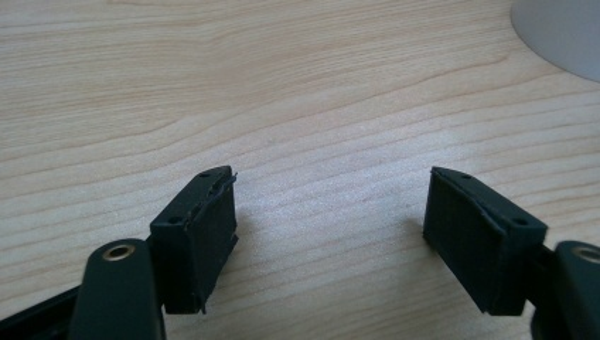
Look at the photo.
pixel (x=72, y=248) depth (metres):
0.11
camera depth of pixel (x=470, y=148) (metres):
0.12
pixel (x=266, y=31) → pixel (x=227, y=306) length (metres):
0.13
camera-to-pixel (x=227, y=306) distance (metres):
0.10
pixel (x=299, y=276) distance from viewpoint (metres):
0.10
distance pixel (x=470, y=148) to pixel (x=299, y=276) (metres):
0.09
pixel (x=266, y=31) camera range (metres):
0.16
